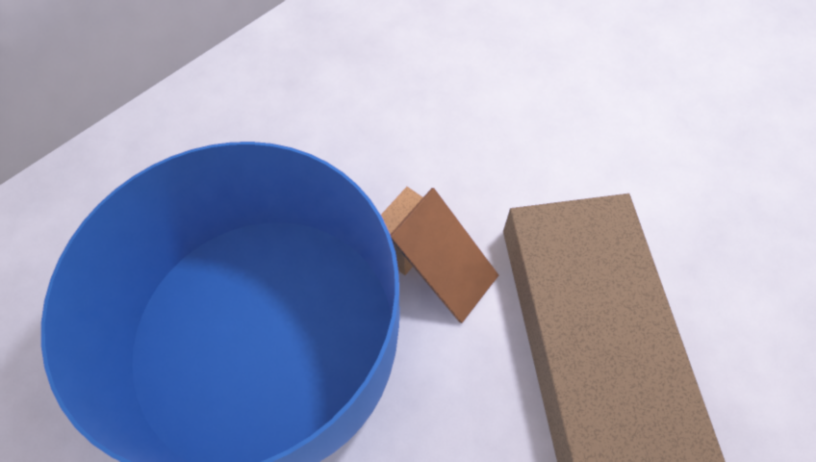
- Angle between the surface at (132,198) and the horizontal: 90 degrees
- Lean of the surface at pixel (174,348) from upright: 90 degrees
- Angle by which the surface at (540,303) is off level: 1 degree
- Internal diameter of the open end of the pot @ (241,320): 22.7 cm
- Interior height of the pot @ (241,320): 11.8 cm
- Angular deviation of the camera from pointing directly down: 26 degrees
